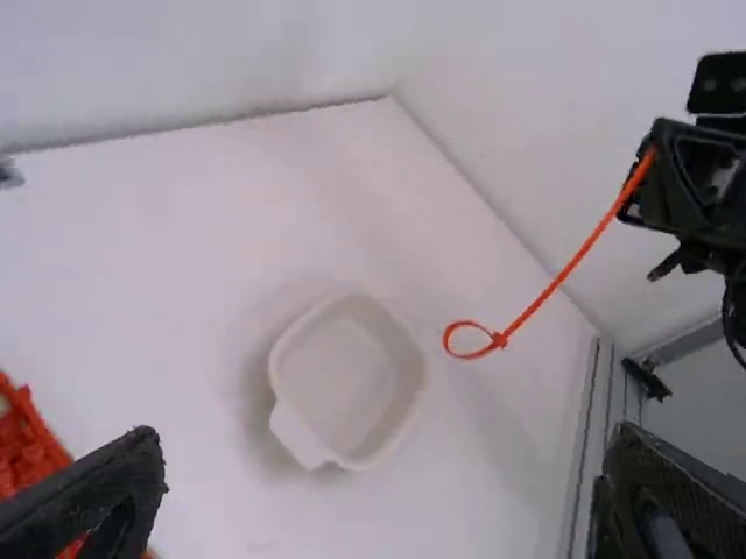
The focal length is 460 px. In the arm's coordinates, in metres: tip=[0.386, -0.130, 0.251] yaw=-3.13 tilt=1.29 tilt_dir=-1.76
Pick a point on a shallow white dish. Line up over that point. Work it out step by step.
Shallow white dish: pixel (347, 372)
Going straight down, the gripper lands: below the image
Gap right in the image ≈ 0.148 m
Gap up in the image ≈ 0.227 m
Image right, in the arm's axes = (cos(yaw), sin(yaw)) = (cos(-3.13), sin(-3.13)) = (-1.000, -0.012)
Image up, in the arm's axes = (-sin(yaw), cos(yaw)) = (0.012, -1.000)
Move = gap right × image right + gap up × image up = 0.148 × (-1.000, -0.012) + 0.227 × (0.012, -1.000) = (-0.145, -0.229) m
Goal = tip + move = (0.386, -0.130) + (-0.145, -0.229) = (0.241, -0.359) m
Length of the move = √((-0.145)² + (-0.229)²) = 0.271 m
Lined up to begin with (within 0.02 m)? 0.271 ≥ 0.02, so no
